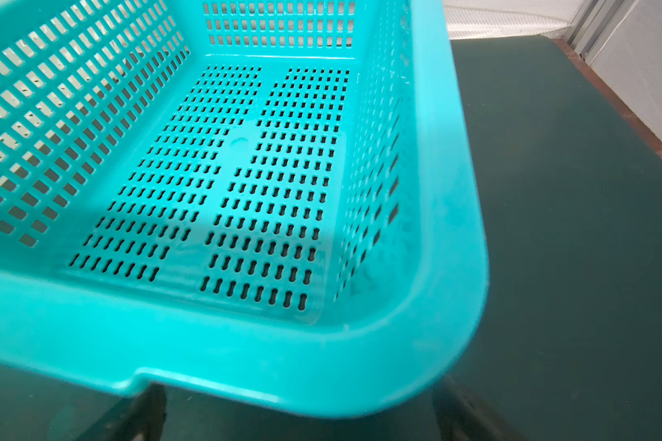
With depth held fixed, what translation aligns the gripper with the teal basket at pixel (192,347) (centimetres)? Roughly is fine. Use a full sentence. For a straight-on approach to the teal basket at pixel (192,347), shift the end effector 2 centimeters to the left and 5 centimeters up.
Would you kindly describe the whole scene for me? A teal plastic basket with rows of holes in its sides and base sits on a dark green surface, filling much of the view. Whitish material is visible at the top right, and dark, blurry shapes that are probably the gripper's fingers show at the bottom edge.
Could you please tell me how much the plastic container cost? I'm sorry, but the photo can't show what it cost.
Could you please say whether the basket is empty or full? It looks empty.
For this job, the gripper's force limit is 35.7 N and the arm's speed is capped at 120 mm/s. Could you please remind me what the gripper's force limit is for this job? The gripper's force limit is 35.7 N.
